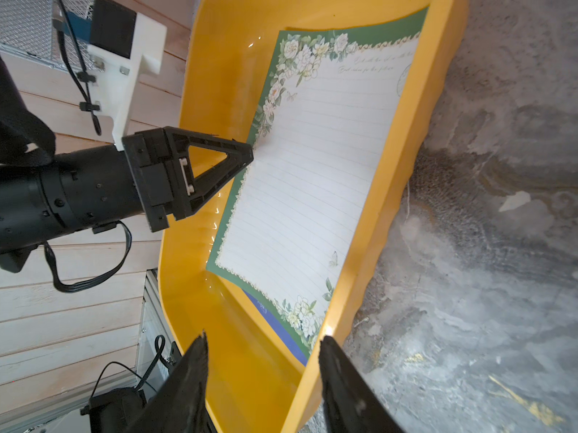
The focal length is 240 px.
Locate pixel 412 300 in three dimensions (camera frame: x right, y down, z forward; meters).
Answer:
(0.079, 0.051, 0.168)

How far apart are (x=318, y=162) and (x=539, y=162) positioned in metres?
0.130

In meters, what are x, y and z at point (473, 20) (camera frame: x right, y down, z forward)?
(0.104, -0.104, 0.149)

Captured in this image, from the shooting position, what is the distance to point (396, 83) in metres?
0.173

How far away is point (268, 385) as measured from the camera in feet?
0.736

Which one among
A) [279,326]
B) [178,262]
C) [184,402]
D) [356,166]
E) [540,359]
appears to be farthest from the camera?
[178,262]

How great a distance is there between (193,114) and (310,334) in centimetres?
24.2

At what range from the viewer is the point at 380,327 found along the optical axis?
0.597ft

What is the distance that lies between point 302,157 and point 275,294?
5.10 inches

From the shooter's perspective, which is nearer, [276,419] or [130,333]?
[276,419]

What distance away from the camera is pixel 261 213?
0.264 meters

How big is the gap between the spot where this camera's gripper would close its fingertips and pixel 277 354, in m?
0.168

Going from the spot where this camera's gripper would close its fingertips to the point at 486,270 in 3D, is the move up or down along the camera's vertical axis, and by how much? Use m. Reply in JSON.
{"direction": "up", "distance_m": 0.022}

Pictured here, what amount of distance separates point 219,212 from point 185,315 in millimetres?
126

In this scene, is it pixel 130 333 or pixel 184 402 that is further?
pixel 130 333

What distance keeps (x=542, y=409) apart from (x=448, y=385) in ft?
0.121

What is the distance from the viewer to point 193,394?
0.212 feet

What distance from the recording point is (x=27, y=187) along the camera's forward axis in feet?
0.462

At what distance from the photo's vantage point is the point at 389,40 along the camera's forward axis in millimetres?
177

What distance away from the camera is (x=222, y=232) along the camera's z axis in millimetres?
312

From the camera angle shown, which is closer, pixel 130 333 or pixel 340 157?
pixel 340 157

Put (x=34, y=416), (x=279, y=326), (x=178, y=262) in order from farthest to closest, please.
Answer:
(x=34, y=416), (x=178, y=262), (x=279, y=326)

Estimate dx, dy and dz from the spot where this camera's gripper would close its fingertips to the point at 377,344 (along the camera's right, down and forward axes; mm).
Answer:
(72, 37, 88)

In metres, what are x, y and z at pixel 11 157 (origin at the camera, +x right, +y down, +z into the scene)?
(-0.170, -0.034, 0.130)

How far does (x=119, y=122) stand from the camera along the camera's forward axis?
0.153 meters

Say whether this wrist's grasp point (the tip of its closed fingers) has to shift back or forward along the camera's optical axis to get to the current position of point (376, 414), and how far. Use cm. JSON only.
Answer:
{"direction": "back", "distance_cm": 2.8}

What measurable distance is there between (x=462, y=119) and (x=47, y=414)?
85.2 cm
